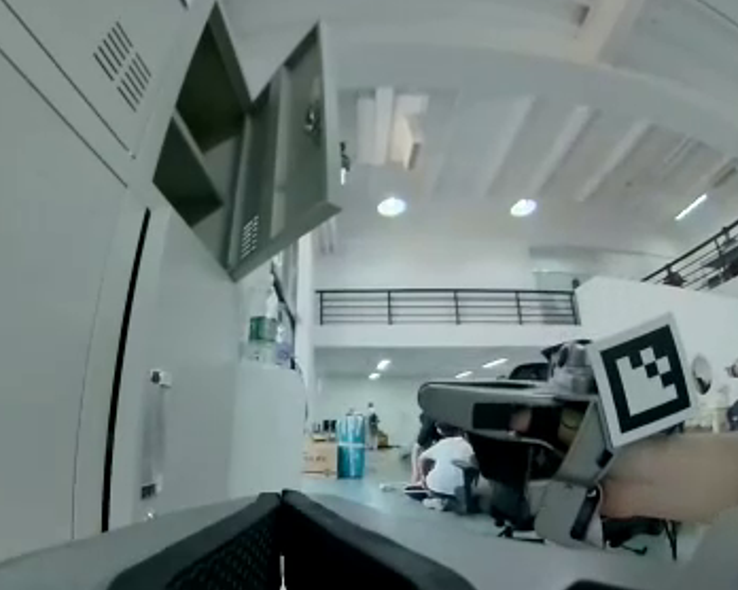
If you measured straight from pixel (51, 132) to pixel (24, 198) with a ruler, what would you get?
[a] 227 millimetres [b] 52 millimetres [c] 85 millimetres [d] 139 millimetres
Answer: b
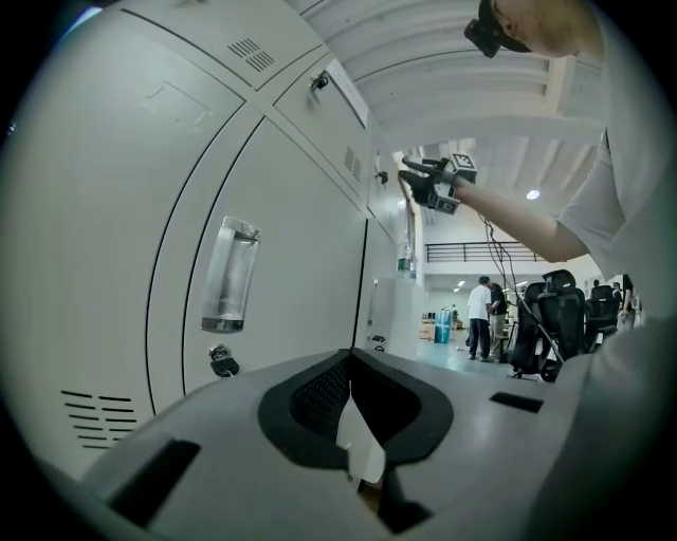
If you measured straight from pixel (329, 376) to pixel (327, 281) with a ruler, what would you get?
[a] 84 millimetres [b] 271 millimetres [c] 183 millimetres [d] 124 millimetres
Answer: c
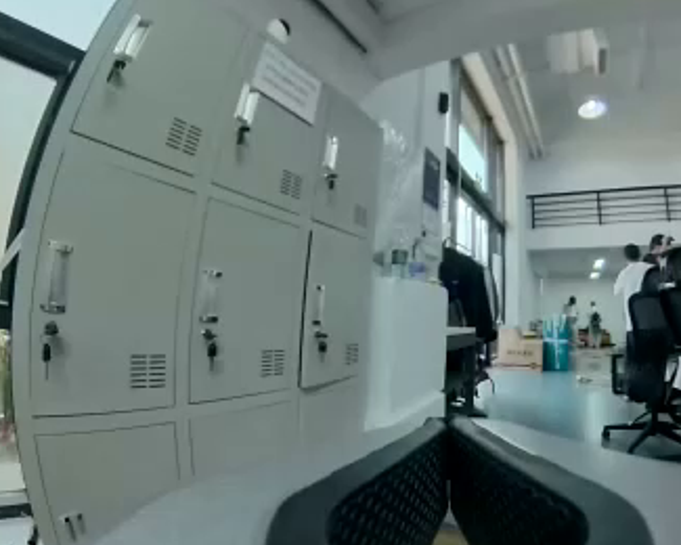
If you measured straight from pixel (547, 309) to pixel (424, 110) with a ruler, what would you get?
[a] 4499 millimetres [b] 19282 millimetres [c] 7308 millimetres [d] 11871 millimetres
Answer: a
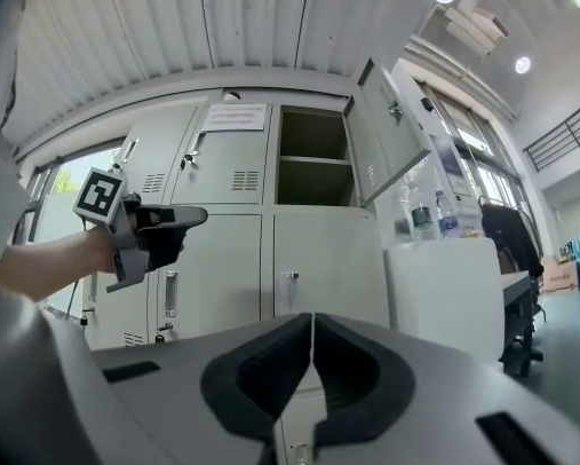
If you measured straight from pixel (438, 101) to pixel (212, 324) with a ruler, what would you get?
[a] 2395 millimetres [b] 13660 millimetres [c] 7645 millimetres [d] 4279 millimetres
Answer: d
